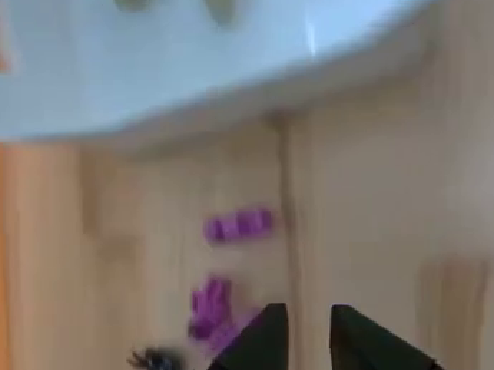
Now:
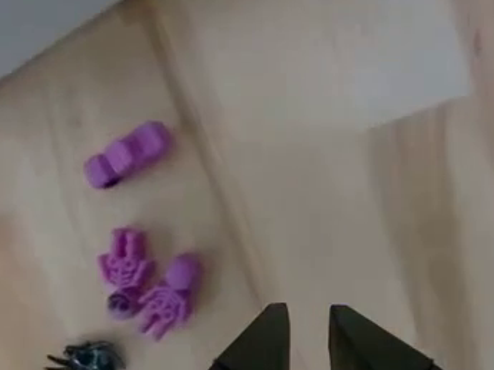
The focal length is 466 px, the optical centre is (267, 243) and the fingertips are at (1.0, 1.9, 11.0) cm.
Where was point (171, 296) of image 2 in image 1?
[232, 333]
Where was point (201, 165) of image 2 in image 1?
[287, 248]
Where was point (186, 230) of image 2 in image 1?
[261, 291]
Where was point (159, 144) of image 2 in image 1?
[261, 225]
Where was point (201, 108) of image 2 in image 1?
[300, 205]
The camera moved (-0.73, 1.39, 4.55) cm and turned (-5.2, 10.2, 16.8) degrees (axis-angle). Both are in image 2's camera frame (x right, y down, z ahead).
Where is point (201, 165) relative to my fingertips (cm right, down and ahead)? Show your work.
Match in image 1: (287, 248)
Lens distortion: small
With the camera's turn undone = (287, 248) rotated by (5.2, -10.2, -16.8) degrees = (199, 212)
Parallax in y = 212 - 165 = 47 px
Pixels from centre = 212 - 243 = -31 px
Depth = (focal length * move down - pixels from centre * move ahead) / parallax = (466 * 1.39 - (-31) * 4.55) / 47 = (647.74 - (-141.05)) / 47 = 788.79 / 47 = 16.8 cm
Right of the camera = (x - centre x) * depth / focal length = (201 - 267) * 16.8 / 466 = -2.4 cm
Down from the camera = (y - centre y) * depth / focal length = (165 - 243) * 16.8 / 466 = -2.8 cm
Offset = (right, down, depth) - fingertips = (-2.4, -2.8, 16.8) - (1.0, 1.9, 11.0) = (-3.4, -4.7, 5.8) cm
Between the fingers? no
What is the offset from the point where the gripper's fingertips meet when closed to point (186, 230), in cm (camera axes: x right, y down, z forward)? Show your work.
Match in image 1: (261, 291)
Lens distortion: small
With the camera's turn undone = (261, 291) rotated by (5.2, -10.2, -16.8) degrees = (187, 261)
Parallax in y = 261 - 230 = 31 px
Pixels from centre = 261 - 243 = 18 px
Depth = (focal length * move down - pixels from centre * move ahead) / parallax = (466 * 1.39 - 18 * 4.55) / 31 = (647.74 - 81.9) / 31 = 565.84 / 31 = 18.3 cm
Right of the camera = (x - centre x) * depth / focal length = (186 - 267) * 18.3 / 466 = -3.2 cm
Down from the camera = (y - centre y) * depth / focal length = (230 - 243) * 18.3 / 466 = -0.5 cm
Offset = (right, down, depth) - fingertips = (-3.2, -0.5, 18.3) - (1.0, 1.9, 11.0) = (-4.2, -2.4, 7.3) cm
Between the fingers? no
